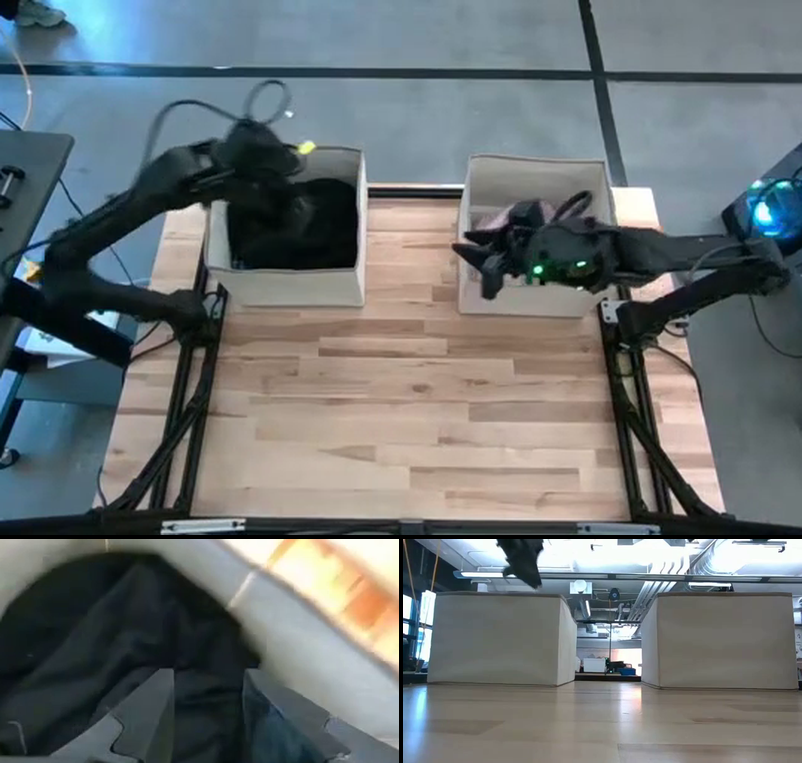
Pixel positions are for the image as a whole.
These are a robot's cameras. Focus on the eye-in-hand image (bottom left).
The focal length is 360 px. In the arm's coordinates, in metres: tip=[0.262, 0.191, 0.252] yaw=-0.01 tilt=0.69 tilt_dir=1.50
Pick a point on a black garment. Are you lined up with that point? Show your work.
Black garment: pixel (122, 632)
Going straight down, the gripper lands at: (187, 721)
Offset right in the picture ≈ -0.044 m
Offset up in the picture ≈ 0.060 m
Picture right, in the arm's axes = (cos(yaw), sin(yaw)) = (cos(-0.01), sin(-0.01)) = (1.000, -0.010)
Picture up, in the arm's axes = (-sin(yaw), cos(yaw)) = (0.010, 1.000)
Move = offset right · picture right + offset up · picture up = -0.044 · (1.000, -0.010) + 0.060 · (0.010, 1.000) = (-0.043, 0.060) m
Goal = tip + move = (0.262, 0.191) + (-0.043, 0.060) = (0.219, 0.251) m
Distance to move = √((-0.043)² + 0.060²) = 0.074 m
Lined up (within 0.02 m)? 0.074 ≥ 0.02, so no
